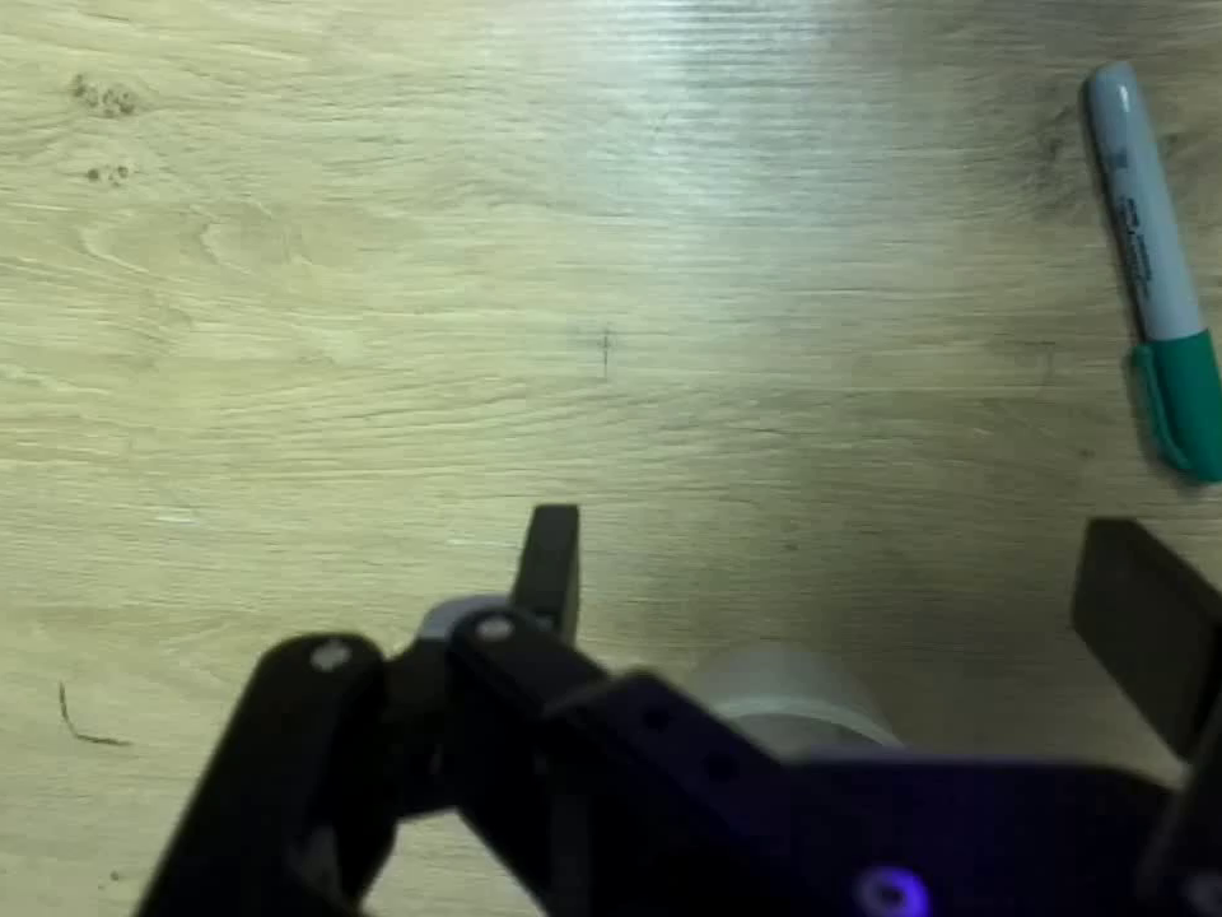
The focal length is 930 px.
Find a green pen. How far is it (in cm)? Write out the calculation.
Position in the image: (1160, 274)
Edge pixels: (1099, 69), (1206, 482)
Apparent size = √((1206 - 1099)² + (482 - 69)²) = 427 px
Real size ≈ 13.4 cm
Depth = focal length × real size / apparent size = 930 × 13.4 / 427 = 29.2 cm
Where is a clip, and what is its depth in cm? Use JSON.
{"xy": [1156, 405], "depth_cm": 30.2}
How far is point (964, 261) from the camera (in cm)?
30.9
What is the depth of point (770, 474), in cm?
33.6
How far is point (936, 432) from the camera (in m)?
0.325
